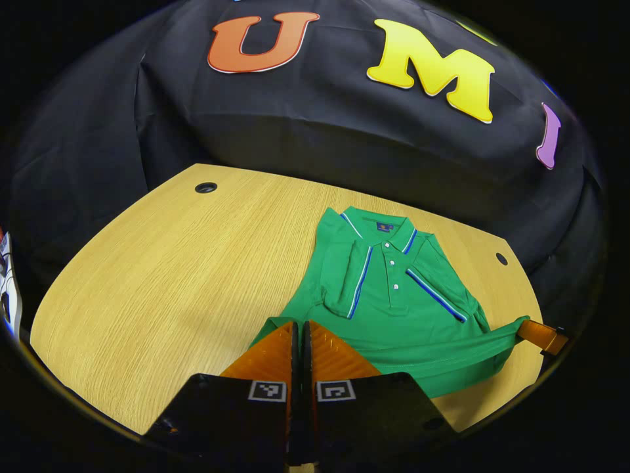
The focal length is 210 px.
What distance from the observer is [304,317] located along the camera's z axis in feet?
0.745

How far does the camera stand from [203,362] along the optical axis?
0.159 metres

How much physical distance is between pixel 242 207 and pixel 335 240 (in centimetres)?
19.4

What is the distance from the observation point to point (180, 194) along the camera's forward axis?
0.390m

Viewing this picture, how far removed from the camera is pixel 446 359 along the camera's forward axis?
18.6 centimetres

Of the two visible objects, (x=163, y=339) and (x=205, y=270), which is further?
(x=205, y=270)

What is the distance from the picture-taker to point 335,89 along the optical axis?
14.96 inches

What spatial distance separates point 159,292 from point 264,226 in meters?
0.209

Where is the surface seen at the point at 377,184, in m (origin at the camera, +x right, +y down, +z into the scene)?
(0.171, -0.158, 0.536)

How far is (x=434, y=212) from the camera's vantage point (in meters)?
0.566

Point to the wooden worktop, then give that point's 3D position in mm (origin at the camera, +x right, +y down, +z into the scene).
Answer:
[166, 282], at (-198, 70, 223)

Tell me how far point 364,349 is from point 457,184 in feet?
1.803

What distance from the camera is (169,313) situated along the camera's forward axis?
0.192 m

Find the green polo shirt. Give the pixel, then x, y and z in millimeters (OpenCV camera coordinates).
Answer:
[392, 295], at (110, 93, 269)

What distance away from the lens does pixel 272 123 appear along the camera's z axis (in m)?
0.453

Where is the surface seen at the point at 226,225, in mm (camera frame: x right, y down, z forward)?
(-152, -22, 336)

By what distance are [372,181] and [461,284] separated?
1.201ft

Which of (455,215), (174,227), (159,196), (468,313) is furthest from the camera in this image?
(455,215)

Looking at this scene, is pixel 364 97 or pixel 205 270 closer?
pixel 205 270
